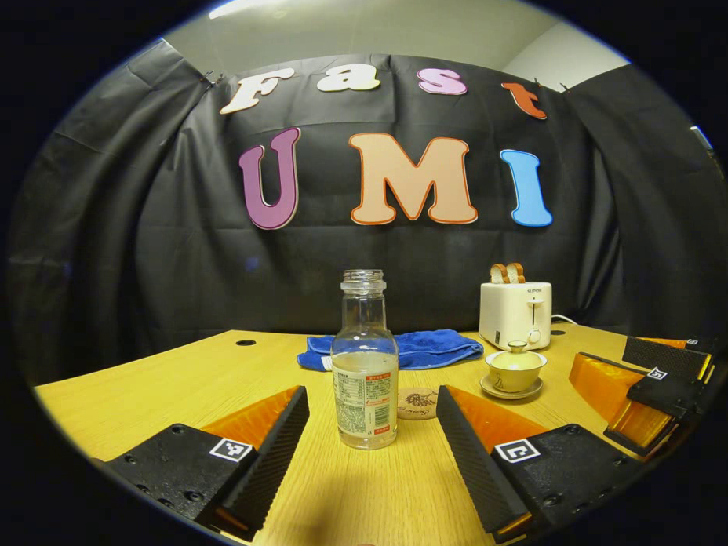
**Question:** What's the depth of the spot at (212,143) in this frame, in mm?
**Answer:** 691

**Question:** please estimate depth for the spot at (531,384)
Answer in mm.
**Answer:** 243

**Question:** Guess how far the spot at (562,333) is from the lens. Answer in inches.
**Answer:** 19.9

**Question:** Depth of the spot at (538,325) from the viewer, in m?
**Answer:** 0.418

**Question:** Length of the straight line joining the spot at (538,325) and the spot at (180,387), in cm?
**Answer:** 68.1

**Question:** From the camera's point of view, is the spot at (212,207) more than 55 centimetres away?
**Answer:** yes

